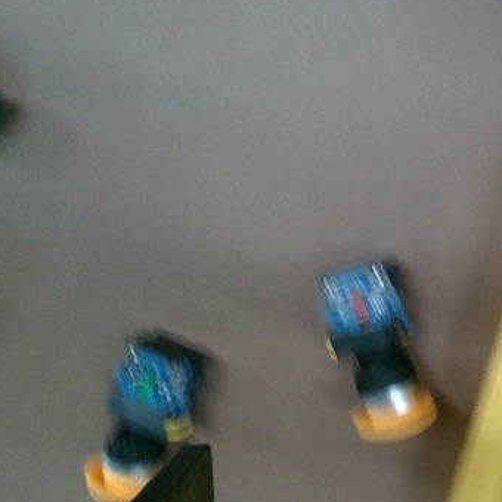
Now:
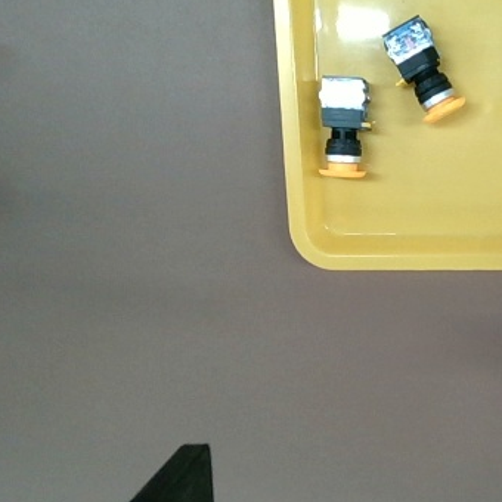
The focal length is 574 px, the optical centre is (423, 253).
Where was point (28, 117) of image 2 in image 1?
[61, 236]
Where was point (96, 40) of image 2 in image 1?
[208, 155]
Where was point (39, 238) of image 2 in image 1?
[15, 418]
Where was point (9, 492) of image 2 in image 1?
out of view
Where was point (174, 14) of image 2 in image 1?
[351, 153]
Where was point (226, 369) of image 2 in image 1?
out of view
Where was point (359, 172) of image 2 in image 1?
out of view
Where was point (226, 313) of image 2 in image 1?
out of view
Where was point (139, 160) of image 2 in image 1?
[214, 356]
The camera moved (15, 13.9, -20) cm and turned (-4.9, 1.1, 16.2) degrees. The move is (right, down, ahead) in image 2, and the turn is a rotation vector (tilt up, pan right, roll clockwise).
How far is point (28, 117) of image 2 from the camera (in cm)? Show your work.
In image 1: (61, 236)
Lens distortion: small
Corrected for the turn = (61, 236) rotated by (4.9, -1.1, -16.2) degrees = (49, 291)
Shift in y = 291 − 117 = 174 px
Pixels from centre = 291 − 253 = 38 px
Depth = (focal length × move down − pixels from centre × move ahead) ÷ shift = (574 × 13.9 − 38 × (-20)) ÷ 174 = (7978.6 − (-760)) ÷ 174 = 8738.6 ÷ 174 = 50.2 cm
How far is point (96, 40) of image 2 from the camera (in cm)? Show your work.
In image 1: (208, 155)
Lens distortion: small
Corrected for the turn = (208, 155) rotated by (4.9, -1.1, -16.2) degrees = (166, 171)
Shift in y = 171 − 40 = 131 px
Pixels from centre = 171 − 253 = -82 px
Depth = (focal length × move down − pixels from centre × move ahead) ÷ shift = (574 × 13.9 − (-82) × (-20)) ÷ 131 = (7978.6 − 1640) ÷ 131 = 6338.6 ÷ 131 = 48.4 cm
